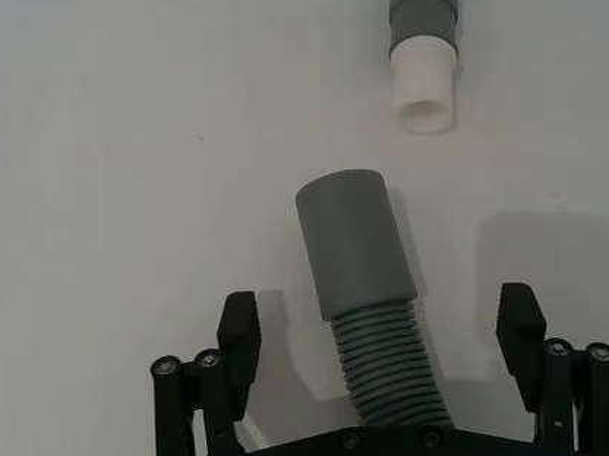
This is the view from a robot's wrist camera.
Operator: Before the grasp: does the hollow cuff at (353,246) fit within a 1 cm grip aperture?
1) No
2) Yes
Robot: 1
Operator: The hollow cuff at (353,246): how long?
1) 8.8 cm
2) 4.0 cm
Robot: 2
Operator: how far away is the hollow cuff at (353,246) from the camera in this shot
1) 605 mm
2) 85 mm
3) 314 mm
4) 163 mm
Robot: 4
